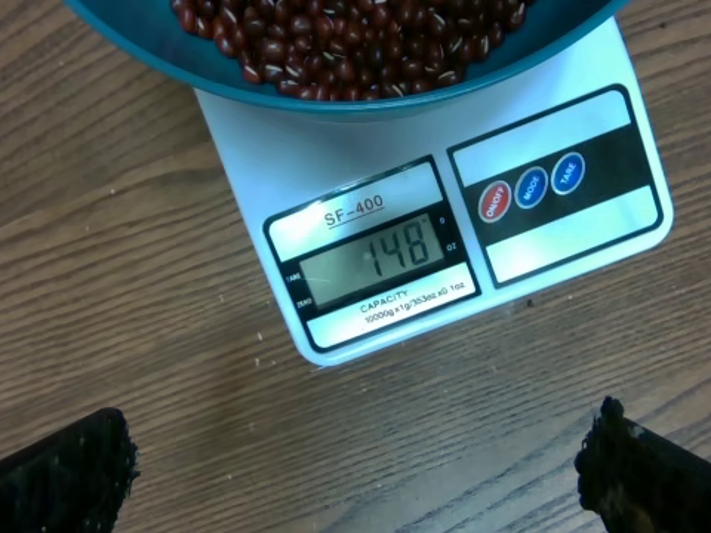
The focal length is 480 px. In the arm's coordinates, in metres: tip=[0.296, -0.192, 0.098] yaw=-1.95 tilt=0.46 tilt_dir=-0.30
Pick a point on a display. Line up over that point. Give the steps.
Display: pixel (381, 259)
Where the gripper would land: (374, 355)
Gap right in the picture: about 0.003 m
Gap up in the picture: about 0.037 m
Picture right, in the arm's axes = (cos(yaw), sin(yaw)) = (cos(-1.95), sin(-1.95)) = (-0.370, -0.929)
Picture up, in the arm's axes = (-sin(yaw), cos(yaw)) = (0.929, -0.370)
Move = gap right * picture right + gap up * picture up = 0.003 * (-0.370, -0.929) + 0.037 * (0.929, -0.370) = (0.033, -0.016) m
Target = tip + move = (0.296, -0.192) + (0.033, -0.016) = (0.329, -0.208) m
Distance to move = sqrt(0.033^2 + (-0.016)^2) = 0.037 m
Already lined up (within 0.02 m)? 0.037 >= 0.02, so no
